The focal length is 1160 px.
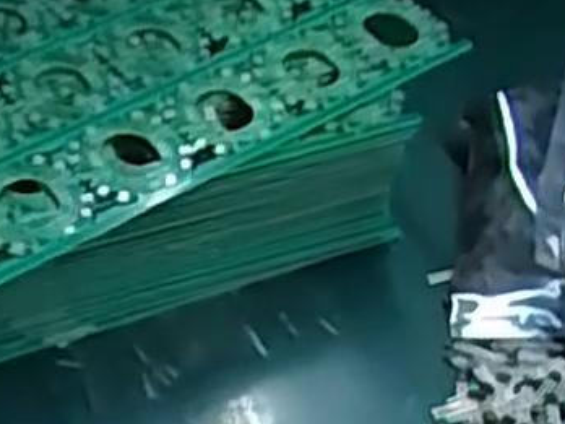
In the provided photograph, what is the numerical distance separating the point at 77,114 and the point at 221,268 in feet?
0.23

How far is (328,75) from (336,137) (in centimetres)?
2.7

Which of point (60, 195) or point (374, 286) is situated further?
point (374, 286)

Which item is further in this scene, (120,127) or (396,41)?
(396,41)

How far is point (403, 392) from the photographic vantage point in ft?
1.18

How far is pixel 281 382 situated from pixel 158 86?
0.10 meters

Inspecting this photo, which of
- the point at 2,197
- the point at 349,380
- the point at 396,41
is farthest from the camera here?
the point at 396,41

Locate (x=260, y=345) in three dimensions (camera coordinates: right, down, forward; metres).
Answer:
(-0.007, 0.043, 0.368)

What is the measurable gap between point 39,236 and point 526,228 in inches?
6.45

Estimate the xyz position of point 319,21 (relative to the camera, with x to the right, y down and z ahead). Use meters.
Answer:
(0.012, -0.064, 0.396)

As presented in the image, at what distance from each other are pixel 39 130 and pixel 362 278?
120 mm

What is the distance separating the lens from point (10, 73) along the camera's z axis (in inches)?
14.37

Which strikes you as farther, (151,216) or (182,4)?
(182,4)

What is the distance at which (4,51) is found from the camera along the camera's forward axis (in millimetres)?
375

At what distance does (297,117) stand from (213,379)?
0.280ft

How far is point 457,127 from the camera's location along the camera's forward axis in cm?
43.7

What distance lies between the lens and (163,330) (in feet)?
1.22

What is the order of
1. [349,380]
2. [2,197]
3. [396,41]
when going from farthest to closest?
[396,41]
[349,380]
[2,197]

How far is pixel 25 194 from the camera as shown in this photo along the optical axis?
330 millimetres

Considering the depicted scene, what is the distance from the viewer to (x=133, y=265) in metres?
0.36

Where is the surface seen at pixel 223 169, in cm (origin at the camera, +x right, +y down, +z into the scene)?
(-1.8, -1.3, 34.3)

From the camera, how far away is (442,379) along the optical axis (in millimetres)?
364

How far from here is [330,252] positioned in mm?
394
